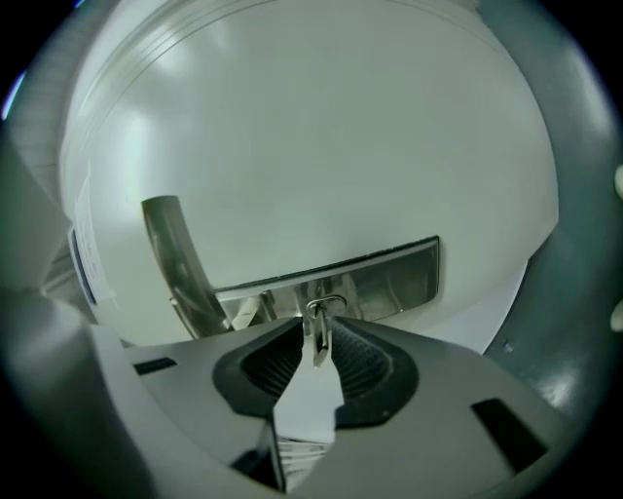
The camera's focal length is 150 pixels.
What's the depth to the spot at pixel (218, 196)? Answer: 0.131m
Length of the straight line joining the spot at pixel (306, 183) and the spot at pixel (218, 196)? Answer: 0.089m
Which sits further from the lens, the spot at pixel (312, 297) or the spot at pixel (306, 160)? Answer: The spot at pixel (312, 297)
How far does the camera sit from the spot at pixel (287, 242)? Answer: 0.142m
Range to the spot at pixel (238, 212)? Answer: 0.135m
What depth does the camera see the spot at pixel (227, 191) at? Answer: 0.130m
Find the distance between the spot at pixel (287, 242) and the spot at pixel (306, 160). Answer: 0.079m
